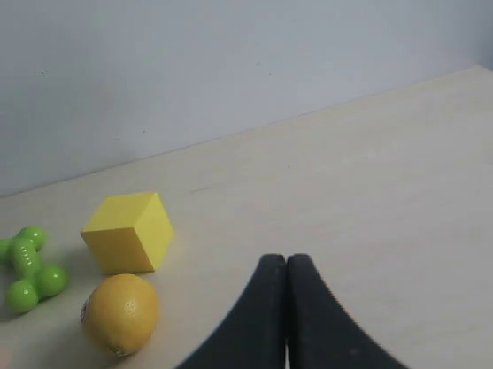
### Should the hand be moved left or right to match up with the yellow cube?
left

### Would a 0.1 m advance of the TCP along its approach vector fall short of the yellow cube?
Yes.

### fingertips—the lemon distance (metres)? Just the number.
0.262

